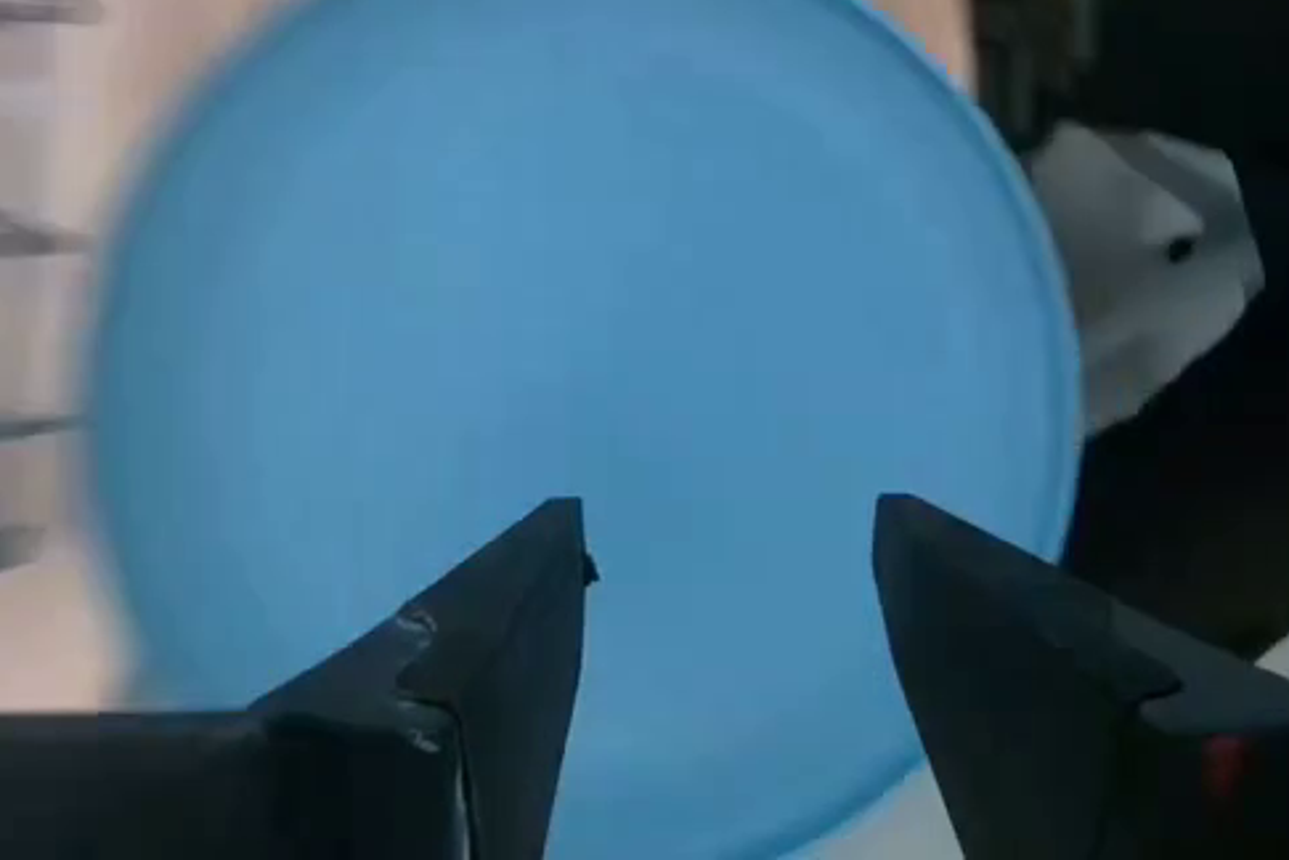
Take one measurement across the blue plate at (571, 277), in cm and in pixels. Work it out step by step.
Real size ~ 26.6 cm
Opposite edges: (129, 206), (1058, 554)
Size in the image = sqrt((1058 - 129)**2 + (554 - 206)**2) = 992 px
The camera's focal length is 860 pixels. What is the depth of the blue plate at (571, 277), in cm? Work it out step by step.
Distance = focal length * real size / size in the image = 860 * 26.6 / 992 = 23.1 cm
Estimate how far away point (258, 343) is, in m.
0.227
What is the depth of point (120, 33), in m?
0.248
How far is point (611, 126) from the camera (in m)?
0.240
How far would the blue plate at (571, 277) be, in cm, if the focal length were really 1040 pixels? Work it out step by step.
Distance = focal length * real size / size in the image = 1040 * 26.6 / 992 = 27.9 cm
